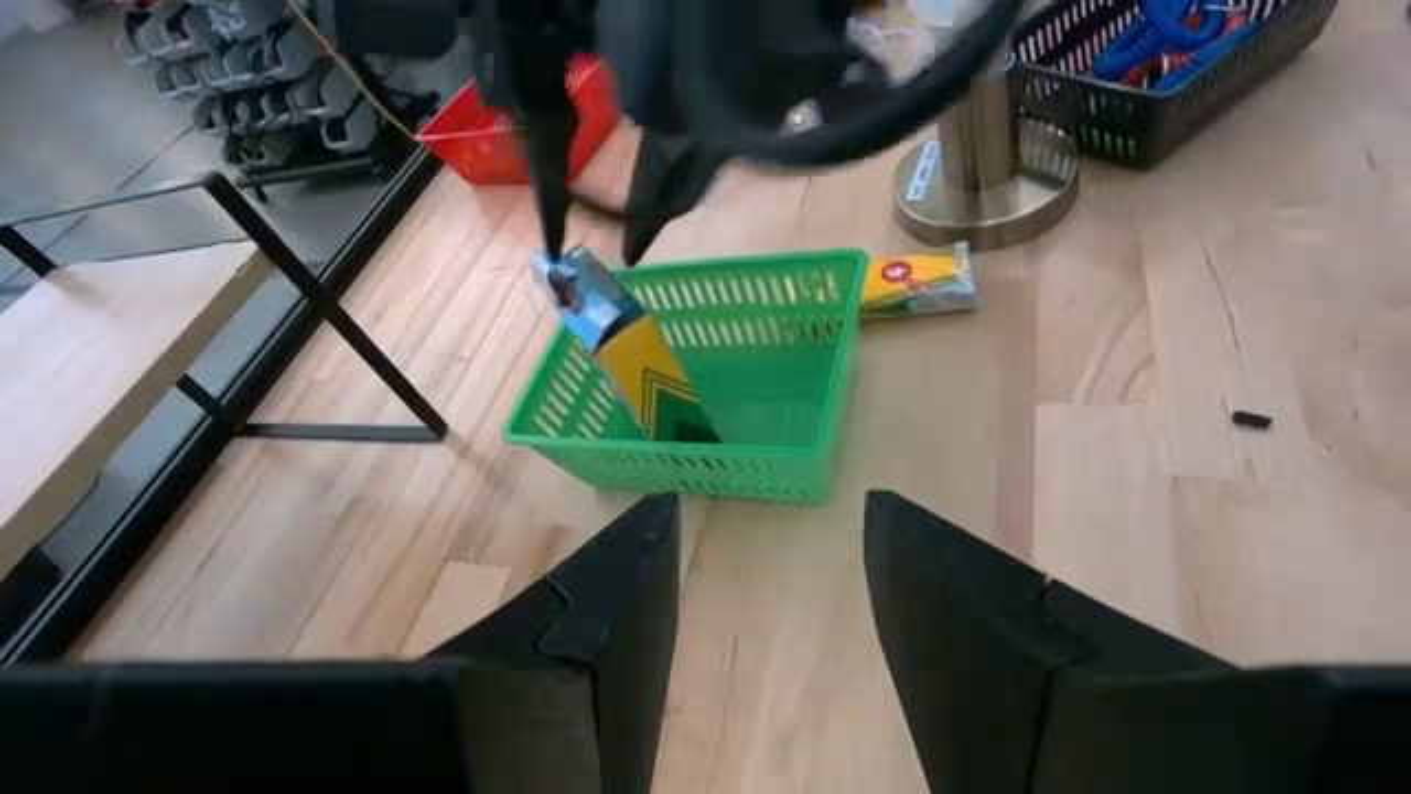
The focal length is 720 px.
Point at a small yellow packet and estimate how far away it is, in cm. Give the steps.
Pixel: (918, 283)
Endpoints: (913, 255), (920, 314)
Apparent size = sqrt((920 - 913)**2 + (314 - 255)**2) = 59 px
Physical size ~ 3.1 cm
Distance = focal length * physical size / apparent size = 720 * 3.1 / 59 = 37.8 cm
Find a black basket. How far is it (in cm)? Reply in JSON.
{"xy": [1129, 122], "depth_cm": 35.4}
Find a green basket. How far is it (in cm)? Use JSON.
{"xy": [757, 316], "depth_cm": 36.5}
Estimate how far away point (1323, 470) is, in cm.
25.1
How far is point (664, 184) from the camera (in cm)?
26.0
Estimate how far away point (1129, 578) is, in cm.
25.0
